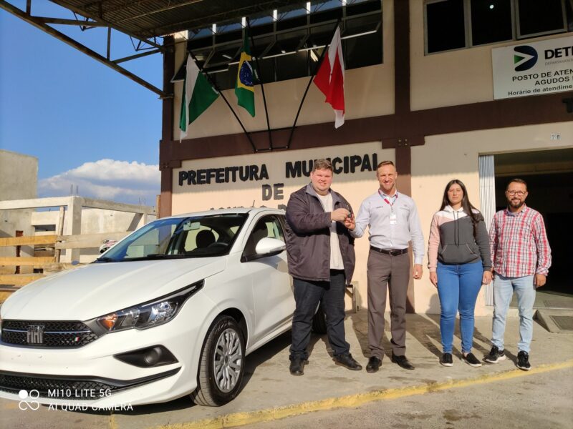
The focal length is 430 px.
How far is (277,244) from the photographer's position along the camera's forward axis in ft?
13.3

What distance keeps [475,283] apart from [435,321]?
8.81 feet

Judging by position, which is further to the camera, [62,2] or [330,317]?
[62,2]

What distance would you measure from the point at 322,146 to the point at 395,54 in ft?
7.18

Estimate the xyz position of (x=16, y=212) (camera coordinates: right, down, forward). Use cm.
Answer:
(-1357, -9, 2152)

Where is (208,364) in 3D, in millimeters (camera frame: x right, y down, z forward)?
(-580, 1121, 3193)

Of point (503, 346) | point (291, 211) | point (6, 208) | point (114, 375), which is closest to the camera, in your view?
point (114, 375)

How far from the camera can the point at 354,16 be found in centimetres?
868

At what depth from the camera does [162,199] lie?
10.1m

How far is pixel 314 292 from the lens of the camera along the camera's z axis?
412cm

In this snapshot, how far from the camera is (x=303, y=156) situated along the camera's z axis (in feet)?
28.8

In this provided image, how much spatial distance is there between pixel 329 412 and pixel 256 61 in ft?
24.6

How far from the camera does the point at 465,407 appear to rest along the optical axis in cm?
341

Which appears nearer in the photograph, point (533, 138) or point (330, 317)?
point (330, 317)

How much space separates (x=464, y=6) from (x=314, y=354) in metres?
7.06

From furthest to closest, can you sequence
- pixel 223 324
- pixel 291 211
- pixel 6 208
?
1. pixel 6 208
2. pixel 291 211
3. pixel 223 324

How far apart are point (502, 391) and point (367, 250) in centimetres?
432

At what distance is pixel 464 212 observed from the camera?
14.4ft

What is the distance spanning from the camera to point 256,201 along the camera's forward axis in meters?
9.14

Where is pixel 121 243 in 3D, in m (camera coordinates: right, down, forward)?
(-1.76, 0.31, 4.56)

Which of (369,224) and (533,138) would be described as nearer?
(369,224)

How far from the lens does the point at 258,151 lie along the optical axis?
9211 millimetres

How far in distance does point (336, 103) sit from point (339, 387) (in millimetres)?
5481
